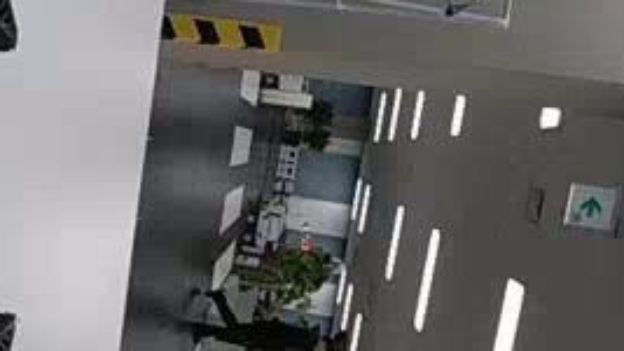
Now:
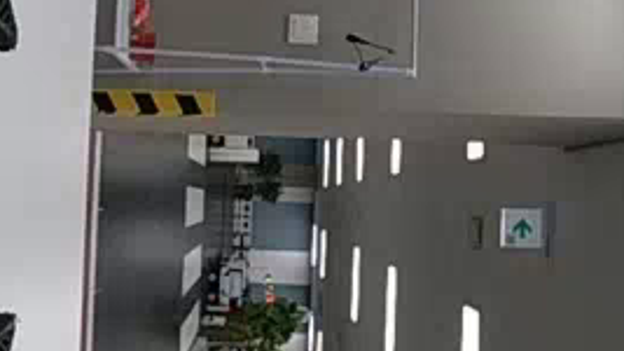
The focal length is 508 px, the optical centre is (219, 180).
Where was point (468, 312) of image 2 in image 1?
[512, 286]
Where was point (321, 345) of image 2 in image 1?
[350, 297]
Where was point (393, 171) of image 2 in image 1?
[453, 133]
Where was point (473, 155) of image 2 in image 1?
[547, 124]
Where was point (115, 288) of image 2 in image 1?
[156, 219]
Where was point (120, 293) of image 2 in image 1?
[161, 224]
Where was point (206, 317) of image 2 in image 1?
[240, 256]
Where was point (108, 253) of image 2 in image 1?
[153, 184]
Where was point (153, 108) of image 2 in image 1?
[214, 38]
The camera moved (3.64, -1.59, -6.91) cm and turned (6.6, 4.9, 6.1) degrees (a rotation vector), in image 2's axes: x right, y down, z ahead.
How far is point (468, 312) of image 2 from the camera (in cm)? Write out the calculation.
In image 1: (512, 286)
Lens distortion: small
Without the rotation = (512, 286) rotated by (-6.6, -4.9, -6.1) degrees = (476, 313)
Parallax in x = 476 - 468 = 8 px, too small to triangulate
Estimated depth ≈ 391.3 cm
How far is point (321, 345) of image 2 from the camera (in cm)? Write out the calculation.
In image 1: (350, 297)
Lens distortion: small
Without the rotation = (350, 297) rotated by (-6.6, -4.9, -6.1) degrees = (323, 345)
Parallax in x = 323 - 321 = 2 px, too small to triangulate
Estimated depth ≈ 1158.2 cm
